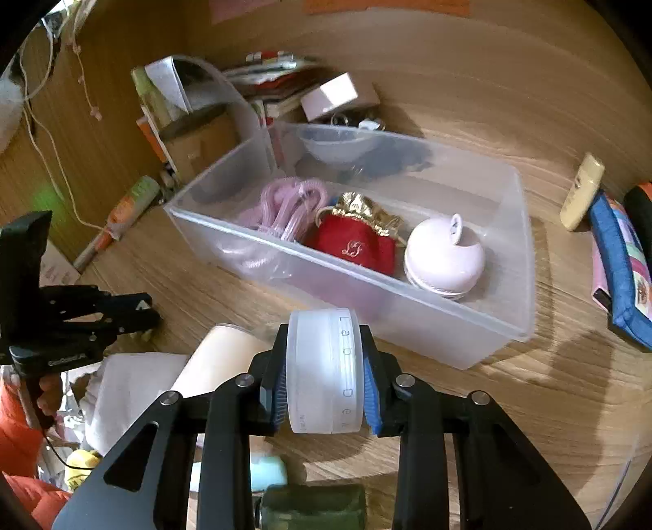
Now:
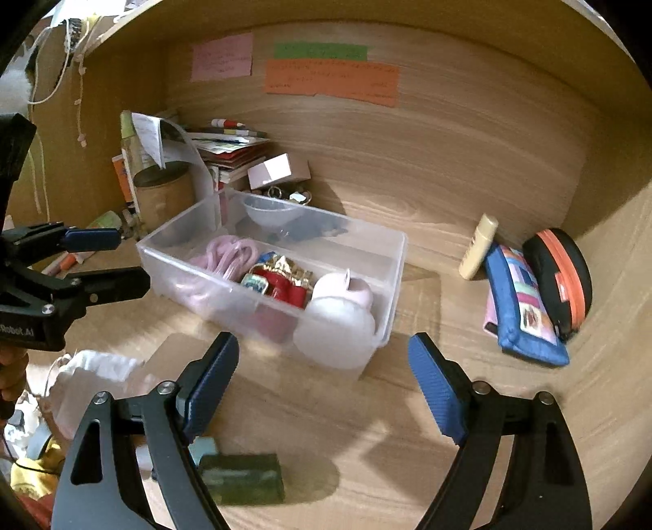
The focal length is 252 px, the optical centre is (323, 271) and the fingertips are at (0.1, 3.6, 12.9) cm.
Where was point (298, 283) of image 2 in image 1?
[384, 233]
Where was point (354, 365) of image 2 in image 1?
[471, 354]
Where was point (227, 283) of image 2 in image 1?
[292, 248]
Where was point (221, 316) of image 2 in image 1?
[285, 285]
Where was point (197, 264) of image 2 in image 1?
[249, 220]
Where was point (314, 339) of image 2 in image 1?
[420, 320]
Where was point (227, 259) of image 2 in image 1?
[289, 207]
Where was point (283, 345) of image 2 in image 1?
[373, 325]
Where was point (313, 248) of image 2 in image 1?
[397, 187]
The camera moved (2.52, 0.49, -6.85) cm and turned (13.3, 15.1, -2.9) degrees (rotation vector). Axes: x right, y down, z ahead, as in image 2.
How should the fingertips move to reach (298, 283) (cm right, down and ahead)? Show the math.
Match in image 1: (384, 233)
Lens distortion: too large to triangulate
Estimated depth ≈ 27.7 cm
Right of the camera = (x - centre x) × depth / focal length = (298 - 323) × 27.7 / 252 = -2.7 cm
Down from the camera = (y - centre y) × depth / focal length = (283 - 271) × 27.7 / 252 = 1.3 cm
Offset = (right, down, depth) - fingertips = (-2.7, 1.3, 27.7) - (0.1, 3.6, 12.9) = (-2.8, -2.3, 14.8) cm
If I closed now, would that point be between the fingertips? no
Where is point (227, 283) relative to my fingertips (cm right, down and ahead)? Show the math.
Match in image 1: (292, 248)
Lens distortion: too large to triangulate
Estimated depth ≈ 18.7 cm
Right of the camera ≈ -7.4 cm
Down from the camera ≈ 1.0 cm
Offset = (right, down, depth) - fingertips = (-7.4, 1.0, 18.7) - (0.1, 3.6, 12.9) = (-7.5, -2.6, 5.8) cm
If I closed now, would that point be between the fingertips? no
